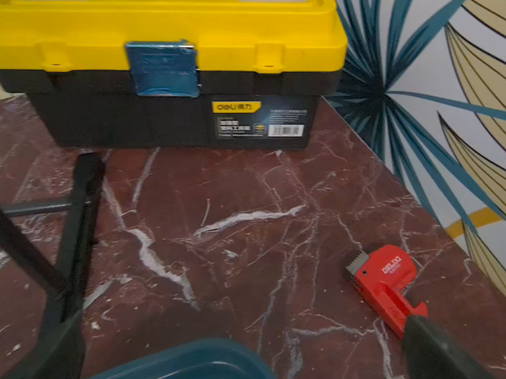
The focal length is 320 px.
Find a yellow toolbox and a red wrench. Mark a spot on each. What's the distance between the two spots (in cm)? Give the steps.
Yellow toolbox: pixel (162, 30), depth ≈ 30.6 cm
Red wrench: pixel (384, 290), depth ≈ 30.1 cm
Offset across the image ≈ 30.7 cm
Depth offset = 30.6 - 30.1 = 0.5 cm
Total distance = sqrt(offset across the image^2 + depth offset^2) = sqrt(30.7^2 + 0.5^2) = 30.7 cm
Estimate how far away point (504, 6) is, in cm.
27.8
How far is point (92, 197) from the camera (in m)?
0.361
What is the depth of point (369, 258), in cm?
31.6
